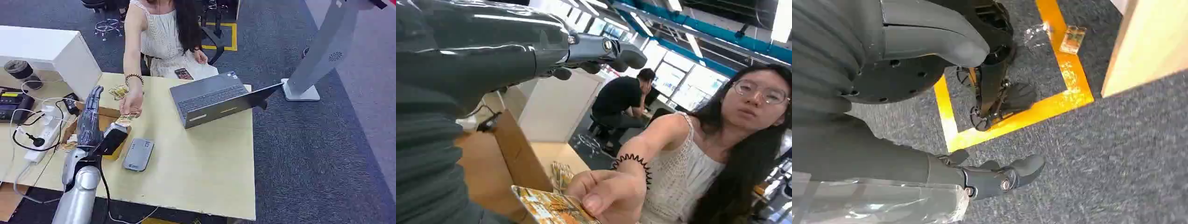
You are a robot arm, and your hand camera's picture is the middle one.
Query: Camera-to-pixel (509, 199) range?
[A] 148 mm [B] 813 mm [C] 460 mm [D] 261 mm
Result: [D]
